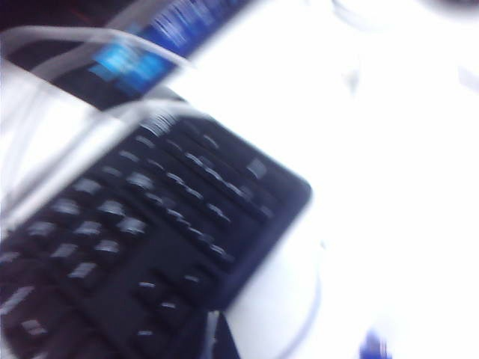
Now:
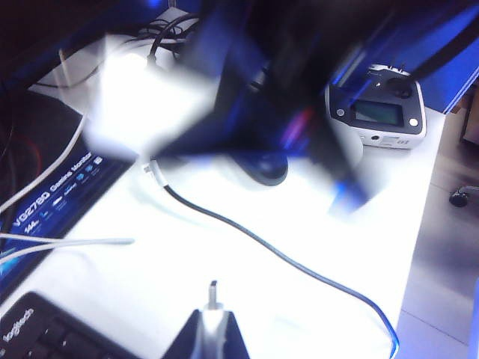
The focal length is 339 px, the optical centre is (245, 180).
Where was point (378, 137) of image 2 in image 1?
out of view
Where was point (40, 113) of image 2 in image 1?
out of view
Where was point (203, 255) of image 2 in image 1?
[378, 72]
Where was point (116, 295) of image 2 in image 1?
[266, 106]
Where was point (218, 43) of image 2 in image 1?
moved
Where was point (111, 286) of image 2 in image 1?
[260, 97]
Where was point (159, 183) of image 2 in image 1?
out of view
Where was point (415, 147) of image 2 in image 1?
out of view
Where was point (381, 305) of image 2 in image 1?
out of view
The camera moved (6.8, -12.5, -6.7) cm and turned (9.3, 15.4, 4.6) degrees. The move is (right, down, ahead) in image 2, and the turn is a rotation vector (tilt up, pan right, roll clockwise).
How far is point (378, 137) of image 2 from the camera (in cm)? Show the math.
Same point in image 1: out of view, so can't triangulate
Depth by eye ≈ 46.6 cm
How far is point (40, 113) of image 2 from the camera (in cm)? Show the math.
Same point in image 1: out of view, so can't triangulate
Depth by eye ≈ 43.4 cm
